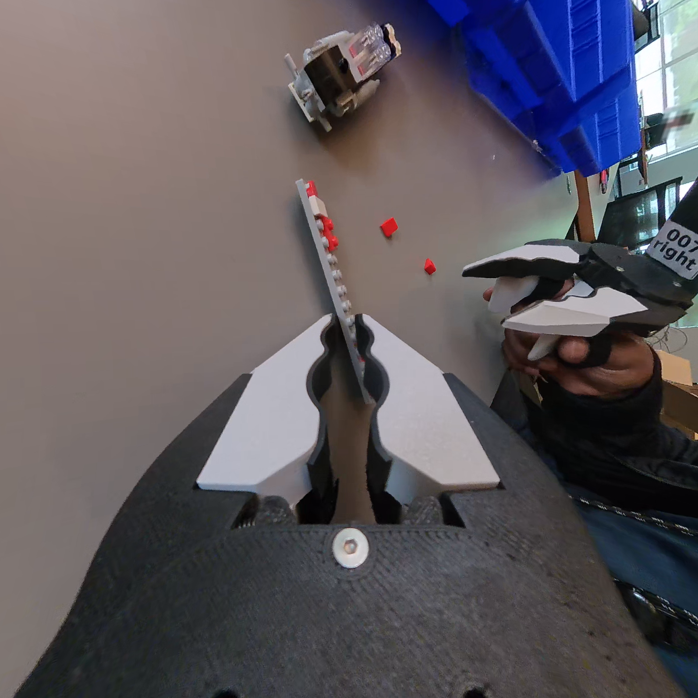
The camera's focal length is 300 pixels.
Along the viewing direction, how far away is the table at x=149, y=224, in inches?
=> 4.0 inches.
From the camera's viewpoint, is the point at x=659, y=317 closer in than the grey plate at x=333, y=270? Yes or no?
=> No.
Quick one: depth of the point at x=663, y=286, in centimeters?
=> 21.1 centimeters.
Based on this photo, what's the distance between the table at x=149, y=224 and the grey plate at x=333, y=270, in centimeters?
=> 7.5 centimeters.
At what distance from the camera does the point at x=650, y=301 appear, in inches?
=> 8.0 inches.
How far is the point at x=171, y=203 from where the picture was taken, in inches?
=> 4.2 inches.
